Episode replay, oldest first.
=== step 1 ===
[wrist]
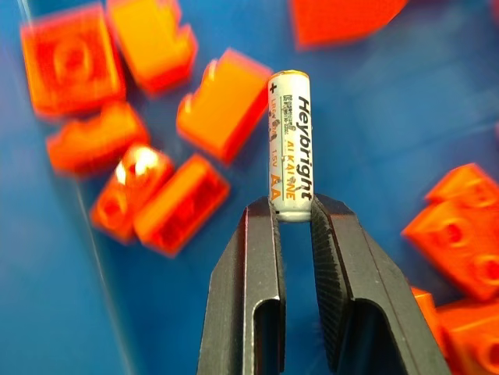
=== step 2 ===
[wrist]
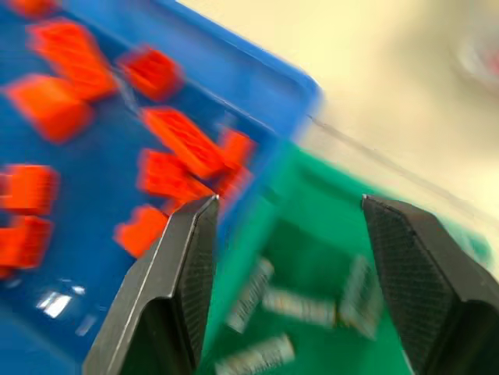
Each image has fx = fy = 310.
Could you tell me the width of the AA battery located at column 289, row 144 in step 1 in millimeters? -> Somewhere near 13mm.
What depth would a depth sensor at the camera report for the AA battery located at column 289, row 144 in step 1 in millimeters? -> The depth is 99mm.
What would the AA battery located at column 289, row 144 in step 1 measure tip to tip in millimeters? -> Roughly 50mm.
